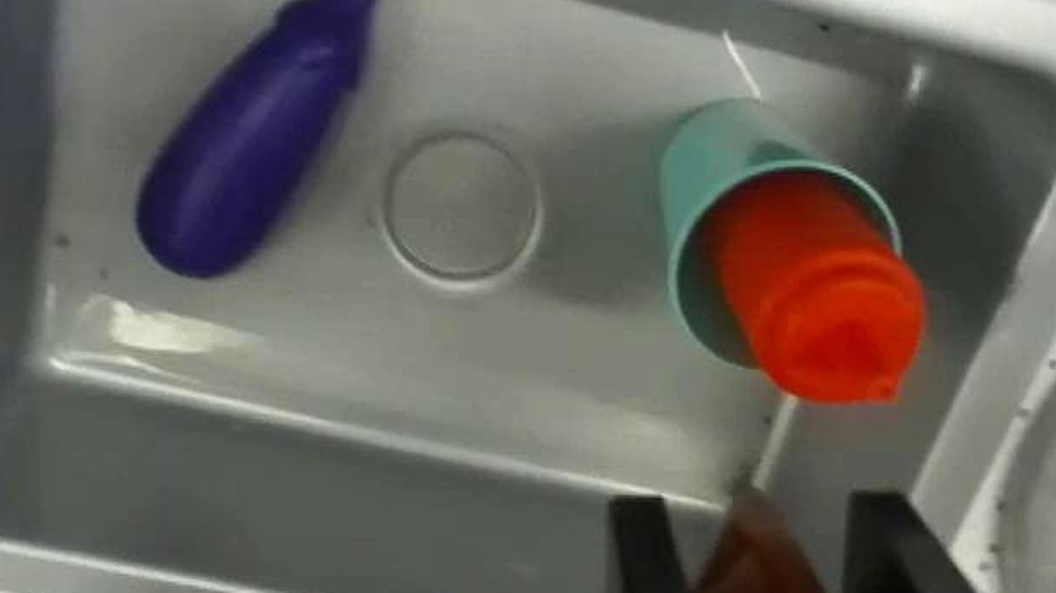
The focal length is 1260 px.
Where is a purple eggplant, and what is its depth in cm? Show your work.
Location: (234, 160)
Edge pixels: (217, 78), (320, 147)
Size in the image = sqrt((320 - 217)**2 + (147 - 78)**2) = 124 px
True size ~ 2.8 cm
Distance from the camera = focal length * true size / size in the image = 1260 * 2.8 / 124 = 28.5 cm
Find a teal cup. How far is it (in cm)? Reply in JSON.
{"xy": [731, 143], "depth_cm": 28.4}
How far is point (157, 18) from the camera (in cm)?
29.7
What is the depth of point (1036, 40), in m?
0.245
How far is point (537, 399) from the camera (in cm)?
35.8
